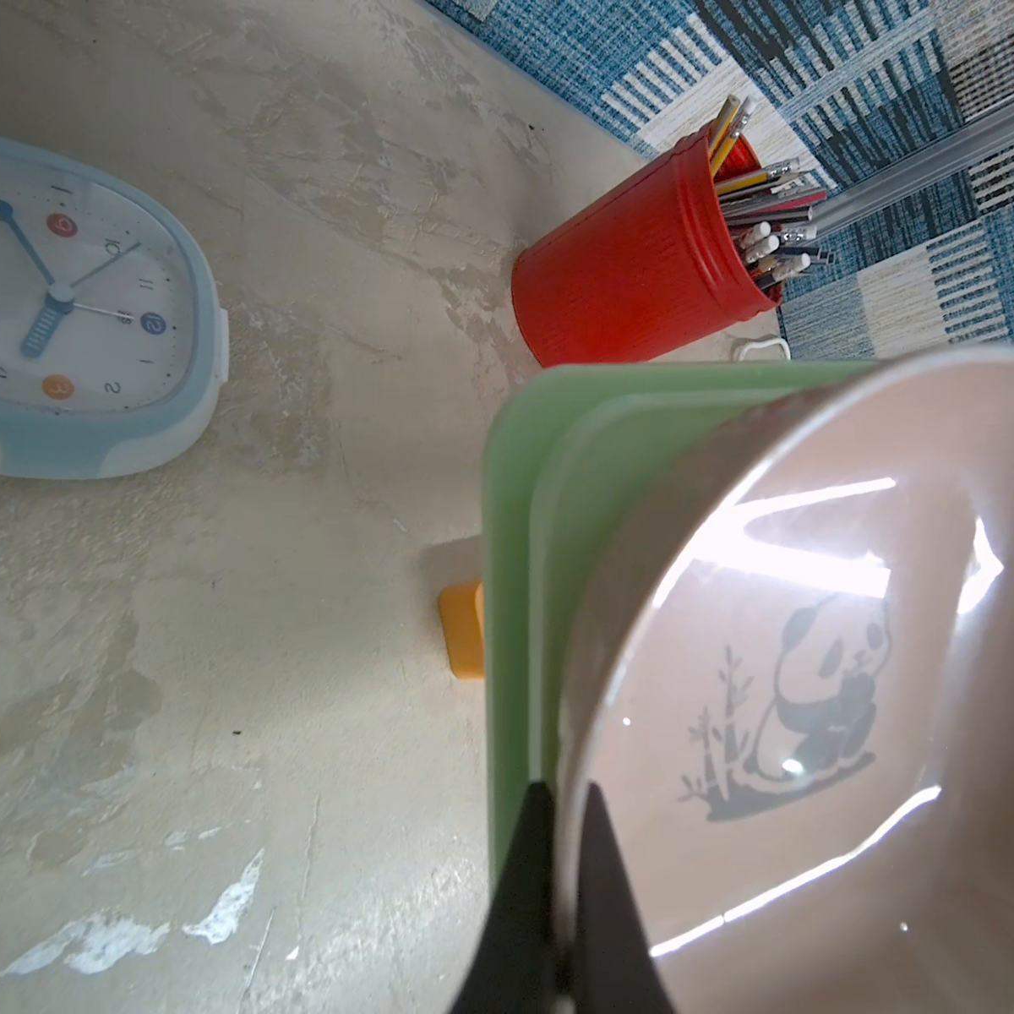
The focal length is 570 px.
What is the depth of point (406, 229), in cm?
33.7
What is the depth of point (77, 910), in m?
0.182
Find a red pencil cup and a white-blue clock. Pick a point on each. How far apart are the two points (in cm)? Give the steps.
Red pencil cup: pixel (645, 271), depth ≈ 33.9 cm
White-blue clock: pixel (21, 308), depth ≈ 17.7 cm
Difference in the image plane ≈ 22.7 cm
Depth difference = 33.9 - 17.7 = 16.2 cm
Total distance = sqrt(difference in the image plane^2 + depth difference^2) = sqrt(22.7^2 + 16.2^2) = 27.9 cm
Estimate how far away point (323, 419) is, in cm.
27.5
